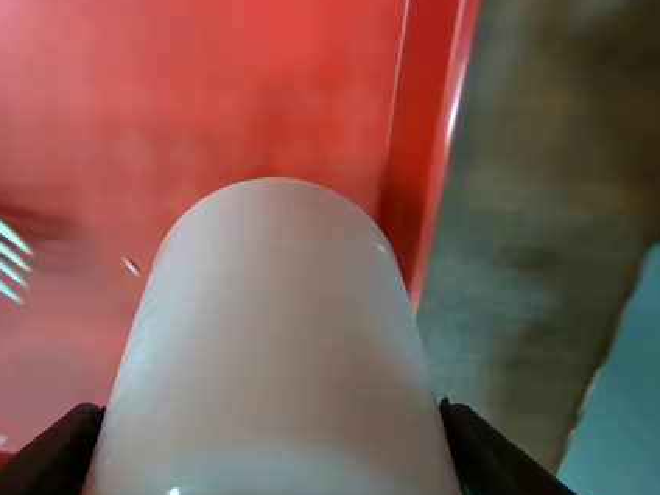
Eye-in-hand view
Question: Depth reading at pixel <338, 466>?
A) 64 mm
B) 19 mm
C) 11 mm
D) 35 mm
Answer: A) 64 mm

Question: What's the depth of pixel <464, 19> in this frame?
A) 226 mm
B) 61 mm
C) 95 mm
D) 146 mm
Answer: D) 146 mm

Question: More than 100 mm between the camera and pixel <234, 473>?
A) No
B) Yes
Answer: A) No

Question: Range to pixel <176, 153>?
A) 85 mm
B) 163 mm
Answer: B) 163 mm

Question: hey which is further back, pixel <151, 371> or pixel <0, 56>
A) pixel <0, 56>
B) pixel <151, 371>
Answer: A) pixel <0, 56>

Question: I want to know how far pixel <316, 385> is from the camera.
A) 102 mm
B) 72 mm
Answer: B) 72 mm

